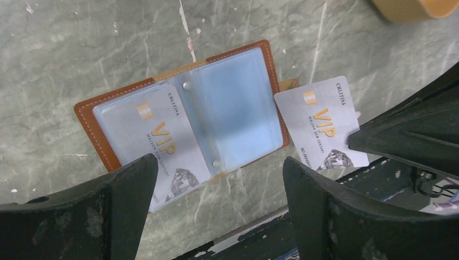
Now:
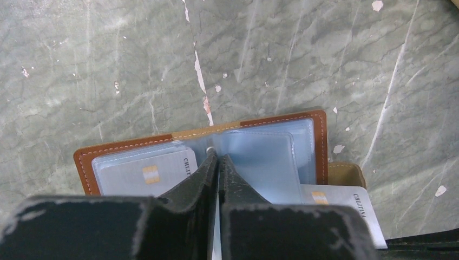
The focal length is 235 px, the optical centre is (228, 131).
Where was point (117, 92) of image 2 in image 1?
[116, 31]
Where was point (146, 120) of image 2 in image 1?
[141, 56]
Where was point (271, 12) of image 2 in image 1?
out of view
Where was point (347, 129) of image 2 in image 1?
[293, 67]
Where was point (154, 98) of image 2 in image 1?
[147, 37]
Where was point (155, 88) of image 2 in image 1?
[148, 29]
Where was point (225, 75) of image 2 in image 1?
[203, 20]
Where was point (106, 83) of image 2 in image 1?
[106, 22]
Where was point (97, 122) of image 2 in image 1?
[98, 58]
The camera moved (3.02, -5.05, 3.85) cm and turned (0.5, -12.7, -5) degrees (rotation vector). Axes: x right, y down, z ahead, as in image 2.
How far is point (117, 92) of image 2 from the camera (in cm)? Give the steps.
Match in image 1: (116, 31)
Lens distortion: small
Without the rotation = (116, 31) rotated by (-0.5, 12.7, 5) degrees = (183, 34)
Parallax in x = 183 − 117 = 66 px
Pixels from centre = 183 − 228 = -45 px
Depth = (focal length × move right − pixels from centre × move ahead) / parallax = (235 × 3.02 − (-45) × 3.85) / 66 = (709.7 − (-173.25)) / 66 = 882.95 / 66 = 13.4 cm
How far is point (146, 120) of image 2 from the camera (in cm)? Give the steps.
Match in image 1: (141, 56)
Lens distortion: small
Without the rotation = (141, 56) rotated by (-0.5, 12.7, 5) degrees = (203, 57)
Parallax in y = 57 − 120 = -63 px
Pixels from centre = 57 − 131 = -74 px
Depth = (focal length × move down − pixels from centre × move ahead) / parallax = (235 × (-5.05) − (-74) × 3.85) / (-63) = (-1186.75 − (-284.9)) / (-63) = -901.85 / (-63) = 14.3 cm
